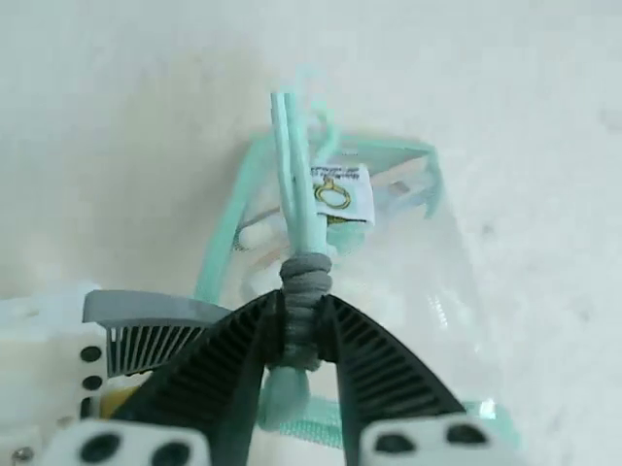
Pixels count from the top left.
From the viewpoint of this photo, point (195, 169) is 29.2 cm away.
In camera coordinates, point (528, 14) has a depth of 30.0 cm.
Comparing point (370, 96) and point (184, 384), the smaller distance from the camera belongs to point (184, 384).
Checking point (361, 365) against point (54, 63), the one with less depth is point (361, 365).
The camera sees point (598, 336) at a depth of 28.9 cm.
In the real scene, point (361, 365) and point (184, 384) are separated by 3.8 cm, point to point.
